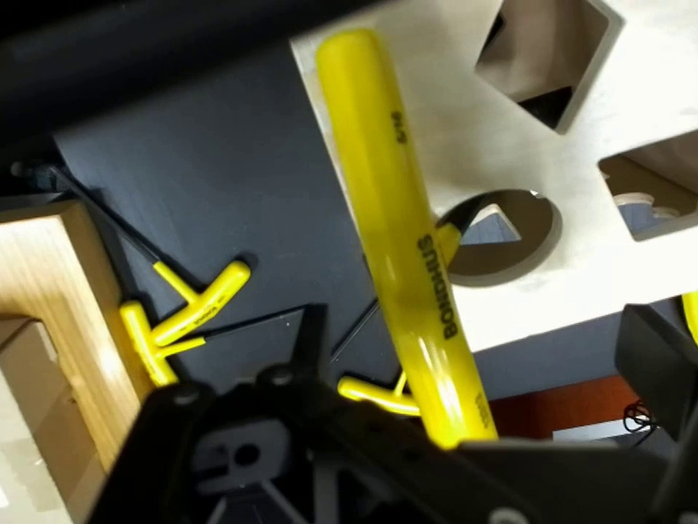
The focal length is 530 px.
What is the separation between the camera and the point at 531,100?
0.924 feet

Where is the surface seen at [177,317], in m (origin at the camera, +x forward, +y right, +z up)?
(0.337, -0.107, -0.035)

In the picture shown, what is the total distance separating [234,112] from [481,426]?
219 mm

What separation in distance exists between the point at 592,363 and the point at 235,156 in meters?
0.27

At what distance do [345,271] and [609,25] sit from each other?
21.2 cm

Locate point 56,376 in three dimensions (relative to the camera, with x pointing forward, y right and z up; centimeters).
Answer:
(32.6, -17.4, -6.8)

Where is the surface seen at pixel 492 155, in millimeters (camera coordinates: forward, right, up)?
(163, 44, 33)

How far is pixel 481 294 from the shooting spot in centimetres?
18.3

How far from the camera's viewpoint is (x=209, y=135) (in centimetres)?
30.0

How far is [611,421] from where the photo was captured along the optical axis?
1.29 meters

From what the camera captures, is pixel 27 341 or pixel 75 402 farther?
pixel 75 402

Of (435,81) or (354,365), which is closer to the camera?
(435,81)

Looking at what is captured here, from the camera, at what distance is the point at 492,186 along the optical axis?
6.58 inches

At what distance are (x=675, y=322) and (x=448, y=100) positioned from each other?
10.93 inches

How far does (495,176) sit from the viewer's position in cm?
16.6

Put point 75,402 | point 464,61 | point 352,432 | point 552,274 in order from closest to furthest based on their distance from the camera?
1. point 352,432
2. point 464,61
3. point 552,274
4. point 75,402

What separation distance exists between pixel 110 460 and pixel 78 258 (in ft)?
0.48

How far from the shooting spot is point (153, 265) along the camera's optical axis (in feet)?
1.07

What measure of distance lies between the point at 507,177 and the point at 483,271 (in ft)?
0.13

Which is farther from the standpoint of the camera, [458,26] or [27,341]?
[27,341]

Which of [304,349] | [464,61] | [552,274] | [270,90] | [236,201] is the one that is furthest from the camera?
[236,201]

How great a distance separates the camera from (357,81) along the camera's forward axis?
0.13m

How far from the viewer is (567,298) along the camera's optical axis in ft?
0.60
